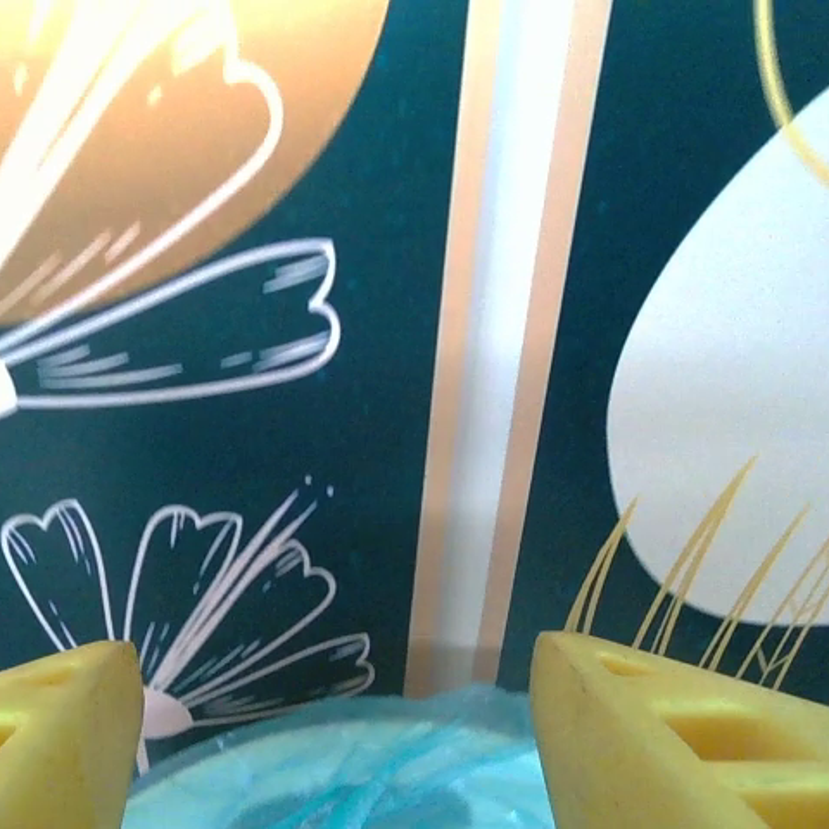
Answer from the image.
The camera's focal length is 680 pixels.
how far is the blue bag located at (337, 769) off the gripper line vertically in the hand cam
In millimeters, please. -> 140 millimeters down
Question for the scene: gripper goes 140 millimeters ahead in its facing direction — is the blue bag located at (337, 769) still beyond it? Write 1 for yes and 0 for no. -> 0
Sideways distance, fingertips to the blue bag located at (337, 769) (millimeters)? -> 4 millimeters right
